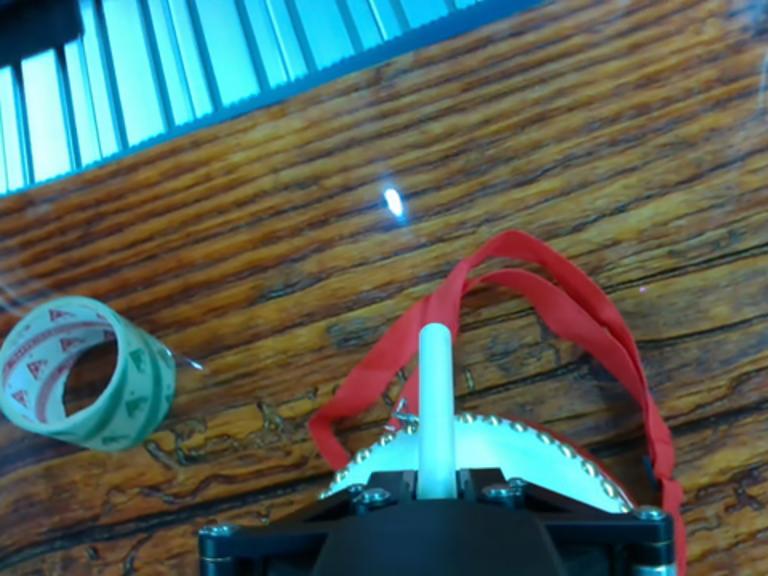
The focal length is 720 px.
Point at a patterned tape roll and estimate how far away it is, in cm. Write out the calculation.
Pixel: (71, 322)
Endpoints: (9, 339), (163, 416)
Span in pixels = √((163 − 9)² + (416 − 339)²) = 172 px
True span ≈ 10.5 cm
Depth = focal length × true span ÷ span in pixels = 720 × 10.5 ÷ 172 = 44.0 cm
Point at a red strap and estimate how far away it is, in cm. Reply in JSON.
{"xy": [575, 309], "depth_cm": 45.0}
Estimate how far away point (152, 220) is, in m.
0.543
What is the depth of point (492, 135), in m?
0.526
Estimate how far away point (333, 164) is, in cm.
53.7
